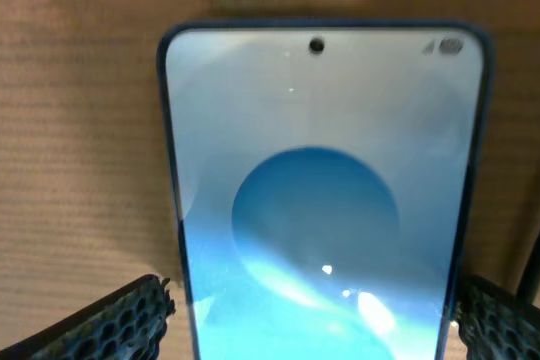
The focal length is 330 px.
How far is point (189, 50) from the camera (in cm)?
7.3
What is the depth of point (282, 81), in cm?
7.3
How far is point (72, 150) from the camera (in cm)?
9.2
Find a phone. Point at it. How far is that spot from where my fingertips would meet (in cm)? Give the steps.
Where the fingertips would meet: pixel (305, 295), depth ≈ 9.5 cm
Phone: pixel (324, 109), depth ≈ 7.4 cm
Forward = object depth - fingertip depth = 7.4 - 9.5 = -2.1 cm
Right of the fingertips ≈ 0.5 cm
Down from the fingertips ≈ -5.0 cm
Distance = √(forward² + right² + down²) = √((-2.1)² + 0.5² + (-5.0)²) = 5.4 cm
